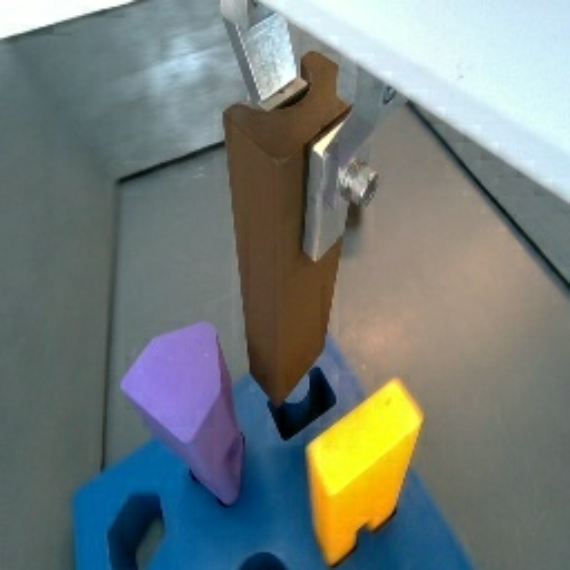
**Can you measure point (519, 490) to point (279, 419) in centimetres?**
19.9 cm

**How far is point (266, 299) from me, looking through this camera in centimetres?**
16.7 cm

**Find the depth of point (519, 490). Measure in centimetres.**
27.7 cm

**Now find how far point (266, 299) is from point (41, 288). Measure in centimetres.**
32.0 cm

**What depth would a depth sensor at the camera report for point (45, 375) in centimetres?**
32.7 cm

